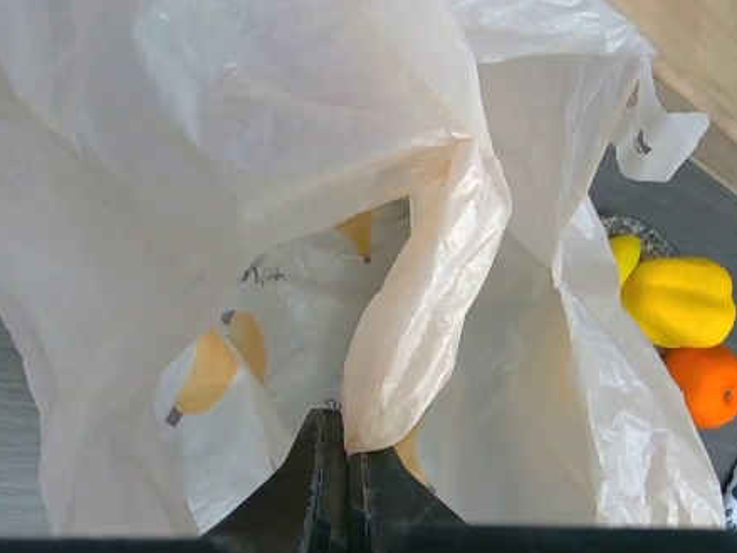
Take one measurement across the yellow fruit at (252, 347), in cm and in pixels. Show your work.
Physical size ≈ 3.7 cm
Edges: (236, 312), (264, 373)
Size in the image = √((264 - 236)² + (373 - 312)²) = 67 px
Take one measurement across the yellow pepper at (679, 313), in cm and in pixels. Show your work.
Physical size ≈ 7.1 cm
Edges: (679, 258), (679, 347)
Size in the image = 347 - 258 = 89 px
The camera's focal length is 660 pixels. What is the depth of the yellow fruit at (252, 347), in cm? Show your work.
Distance = focal length · physical size / size in the image = 660 · 3.7 / 67 = 36.4 cm
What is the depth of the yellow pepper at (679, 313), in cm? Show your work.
Distance = focal length · physical size / size in the image = 660 · 7.1 / 89 = 52.7 cm
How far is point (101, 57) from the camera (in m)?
0.168
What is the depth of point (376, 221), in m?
0.393
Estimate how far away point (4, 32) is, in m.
0.182
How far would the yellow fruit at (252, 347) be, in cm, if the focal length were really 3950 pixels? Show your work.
Distance = focal length · physical size / size in the image = 3950 · 3.7 / 67 = 218.1 cm
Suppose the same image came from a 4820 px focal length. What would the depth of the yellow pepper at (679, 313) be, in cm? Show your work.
Distance = focal length · physical size / size in the image = 4820 · 7.1 / 89 = 384.5 cm
